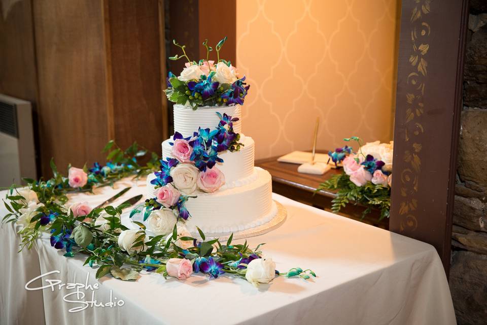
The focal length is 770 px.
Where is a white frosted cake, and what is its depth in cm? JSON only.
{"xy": [238, 179], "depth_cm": 186.6}
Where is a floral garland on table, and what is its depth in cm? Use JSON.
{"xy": [121, 239], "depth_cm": 165.8}
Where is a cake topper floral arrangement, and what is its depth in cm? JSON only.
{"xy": [206, 81], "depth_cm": 179.1}
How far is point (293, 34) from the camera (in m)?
2.913
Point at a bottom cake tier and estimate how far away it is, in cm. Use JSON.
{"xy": [230, 206], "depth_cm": 180.9}
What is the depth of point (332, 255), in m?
1.724
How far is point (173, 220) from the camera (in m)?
1.744
